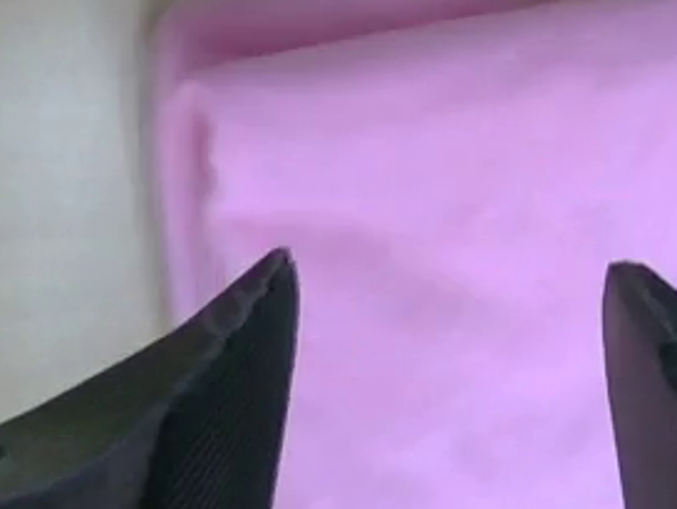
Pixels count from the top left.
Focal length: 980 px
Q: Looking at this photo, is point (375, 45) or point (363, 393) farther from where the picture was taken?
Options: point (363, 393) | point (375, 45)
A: point (363, 393)
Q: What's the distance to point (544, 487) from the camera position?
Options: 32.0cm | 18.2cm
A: 32.0cm
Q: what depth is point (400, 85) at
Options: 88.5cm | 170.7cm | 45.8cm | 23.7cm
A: 23.7cm
